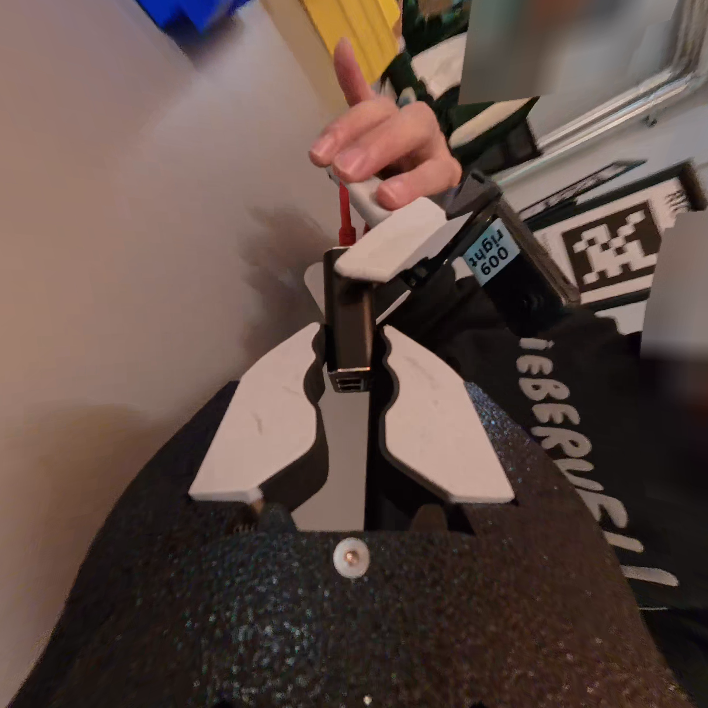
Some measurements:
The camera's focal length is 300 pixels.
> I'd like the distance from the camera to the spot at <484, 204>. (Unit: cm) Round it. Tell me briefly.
Looks like 16 cm.
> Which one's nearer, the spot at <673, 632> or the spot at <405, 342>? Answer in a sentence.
The closer one is the spot at <405, 342>.
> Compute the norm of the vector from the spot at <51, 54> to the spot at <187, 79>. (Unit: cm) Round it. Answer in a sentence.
My estimate is 10 cm.
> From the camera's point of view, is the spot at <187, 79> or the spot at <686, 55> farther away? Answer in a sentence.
That's the spot at <686, 55>.
